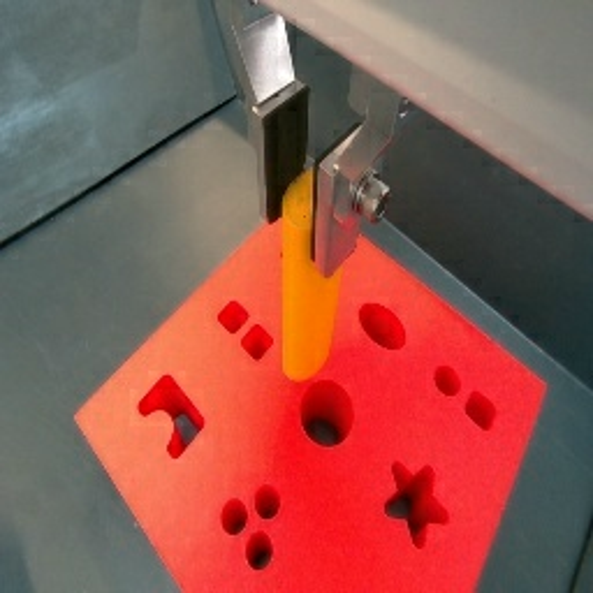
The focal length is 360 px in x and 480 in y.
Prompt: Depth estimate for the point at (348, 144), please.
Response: ~4.4 inches.

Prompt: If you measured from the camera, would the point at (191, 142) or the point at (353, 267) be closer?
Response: The point at (353, 267).

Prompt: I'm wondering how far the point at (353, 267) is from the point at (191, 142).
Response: ~10.2 inches.

